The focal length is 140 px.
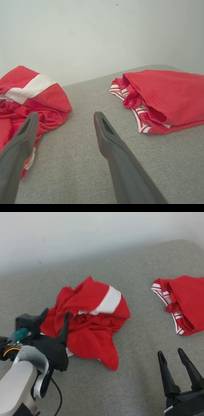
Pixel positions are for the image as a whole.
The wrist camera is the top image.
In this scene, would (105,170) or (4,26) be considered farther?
(4,26)

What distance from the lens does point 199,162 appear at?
0.665ft

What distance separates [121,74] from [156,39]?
0.284 meters

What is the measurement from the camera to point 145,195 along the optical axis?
5.5 centimetres

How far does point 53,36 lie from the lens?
20.63 inches

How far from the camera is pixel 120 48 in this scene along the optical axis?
24.38 inches

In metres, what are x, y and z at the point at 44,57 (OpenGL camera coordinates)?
(-0.234, 0.186, -0.547)

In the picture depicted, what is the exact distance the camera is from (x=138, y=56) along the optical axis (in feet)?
2.156

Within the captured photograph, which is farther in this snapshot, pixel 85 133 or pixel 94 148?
pixel 85 133

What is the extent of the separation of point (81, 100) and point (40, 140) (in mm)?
145

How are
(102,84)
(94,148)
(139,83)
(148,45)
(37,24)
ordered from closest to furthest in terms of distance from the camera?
1. (94,148)
2. (139,83)
3. (102,84)
4. (37,24)
5. (148,45)

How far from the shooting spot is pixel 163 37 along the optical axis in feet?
2.123

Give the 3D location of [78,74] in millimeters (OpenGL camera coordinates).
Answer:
(-103, 126, -619)

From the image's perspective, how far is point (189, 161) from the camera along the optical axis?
0.666 ft

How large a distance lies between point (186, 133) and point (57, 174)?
8.13 inches

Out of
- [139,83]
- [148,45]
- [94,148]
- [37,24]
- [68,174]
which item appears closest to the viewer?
[68,174]

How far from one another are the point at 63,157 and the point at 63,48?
472mm

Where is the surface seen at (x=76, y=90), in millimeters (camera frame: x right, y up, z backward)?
(-75, 37, -409)

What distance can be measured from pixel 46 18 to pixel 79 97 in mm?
352

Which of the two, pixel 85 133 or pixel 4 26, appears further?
pixel 4 26

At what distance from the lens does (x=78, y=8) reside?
0.510 meters

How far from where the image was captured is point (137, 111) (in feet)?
0.899

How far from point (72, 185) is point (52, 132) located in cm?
10.9
